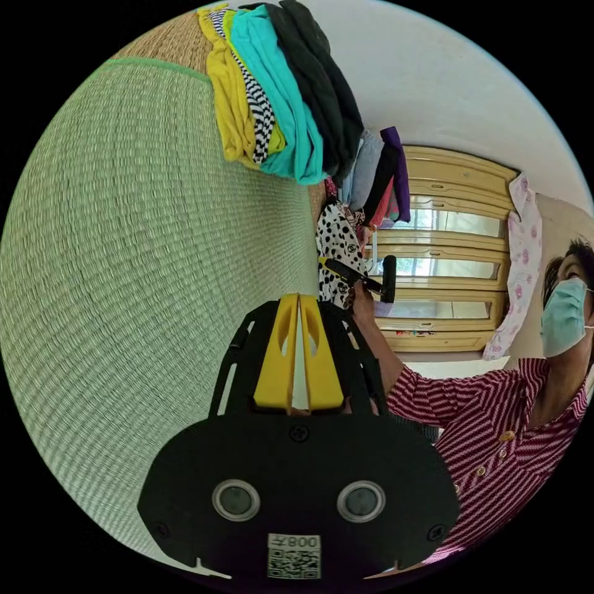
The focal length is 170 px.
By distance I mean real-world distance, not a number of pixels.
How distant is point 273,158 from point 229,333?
193 mm

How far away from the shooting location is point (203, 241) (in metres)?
0.141

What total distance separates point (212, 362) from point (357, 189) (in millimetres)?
795

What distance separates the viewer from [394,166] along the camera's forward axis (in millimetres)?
585

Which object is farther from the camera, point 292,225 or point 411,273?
point 411,273

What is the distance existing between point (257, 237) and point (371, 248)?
1135 millimetres

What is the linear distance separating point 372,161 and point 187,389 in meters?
0.882

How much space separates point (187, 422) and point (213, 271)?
0.146 meters

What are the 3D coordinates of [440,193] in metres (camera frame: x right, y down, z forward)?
(1.008, -0.776, 0.847)

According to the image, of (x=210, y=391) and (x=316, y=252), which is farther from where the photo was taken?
(x=316, y=252)

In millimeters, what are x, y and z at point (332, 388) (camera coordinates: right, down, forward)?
(14, 36, 66)

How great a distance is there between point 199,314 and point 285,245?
0.702 feet

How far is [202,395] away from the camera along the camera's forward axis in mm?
136

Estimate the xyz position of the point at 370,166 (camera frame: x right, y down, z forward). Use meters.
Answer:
(0.298, -0.567, 0.559)

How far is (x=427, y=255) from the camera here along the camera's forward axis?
3.774ft

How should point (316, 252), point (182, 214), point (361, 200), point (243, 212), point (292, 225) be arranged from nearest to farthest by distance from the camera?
point (182, 214)
point (243, 212)
point (292, 225)
point (316, 252)
point (361, 200)

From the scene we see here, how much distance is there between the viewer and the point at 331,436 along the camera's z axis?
0.045m

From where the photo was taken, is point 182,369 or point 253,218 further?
point 253,218

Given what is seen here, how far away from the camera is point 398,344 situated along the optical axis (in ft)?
5.315

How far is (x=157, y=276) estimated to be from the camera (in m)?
0.102

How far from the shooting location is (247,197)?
0.641ft

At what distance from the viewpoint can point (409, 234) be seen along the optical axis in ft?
3.679

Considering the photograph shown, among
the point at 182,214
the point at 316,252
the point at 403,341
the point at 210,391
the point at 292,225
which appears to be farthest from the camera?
the point at 403,341
